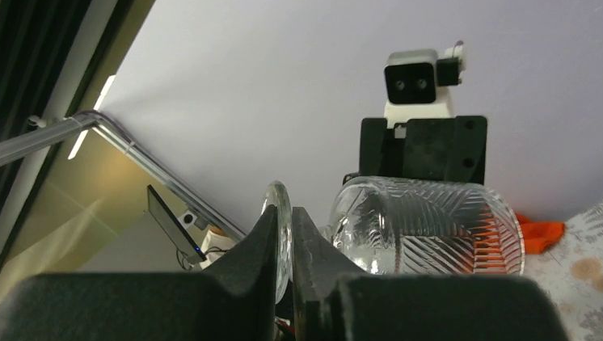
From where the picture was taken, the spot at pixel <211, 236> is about 85.0 cm away.
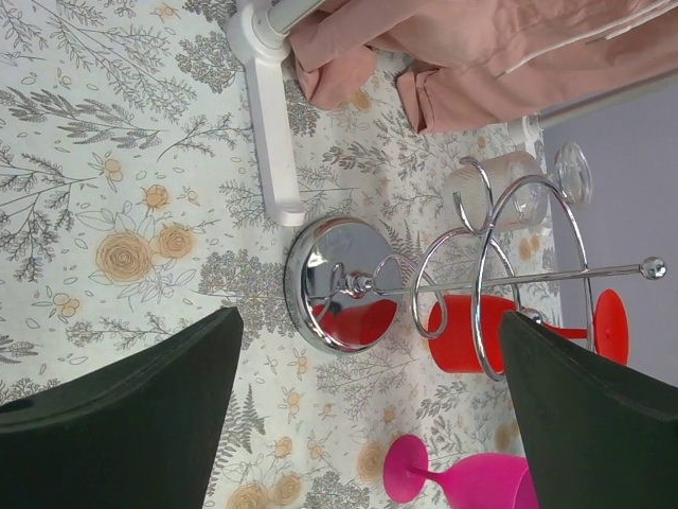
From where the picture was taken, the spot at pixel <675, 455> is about 5.8 cm away.
